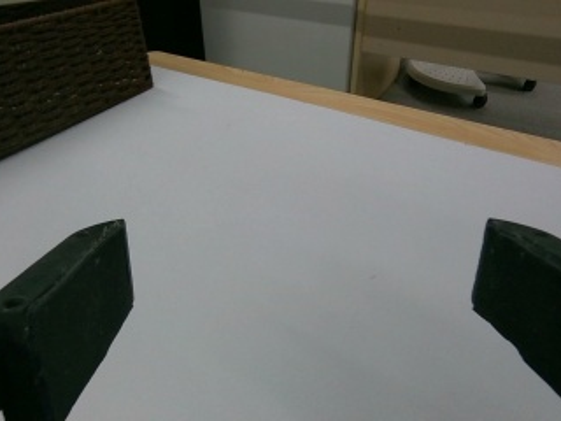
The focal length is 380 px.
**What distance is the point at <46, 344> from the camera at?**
Somewhere near 61 mm.

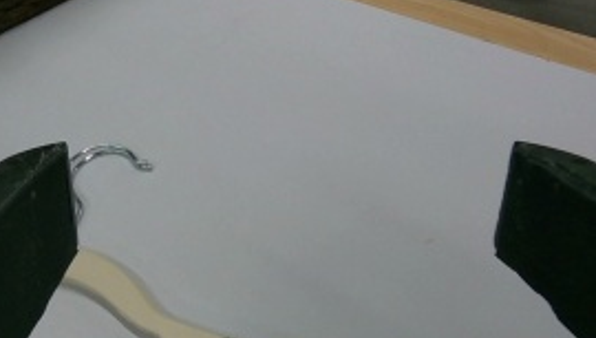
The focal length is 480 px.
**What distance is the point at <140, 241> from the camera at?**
Somewhere near 269 mm.

